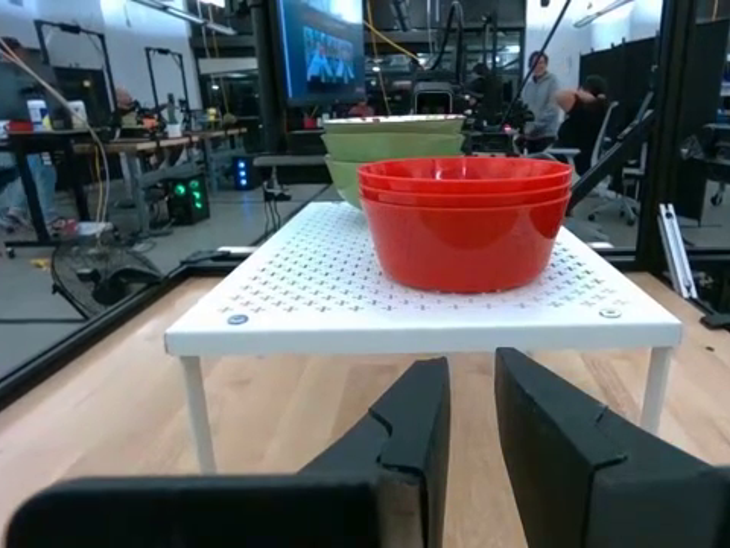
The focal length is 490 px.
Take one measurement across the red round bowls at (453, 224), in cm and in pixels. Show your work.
Real span ≈ 10.4 cm
Opposite edges: (368, 224), (561, 224)
Span in pixels = 561 - 368 = 193 px
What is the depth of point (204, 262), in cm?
79.3
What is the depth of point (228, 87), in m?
5.492
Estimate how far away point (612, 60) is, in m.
4.403
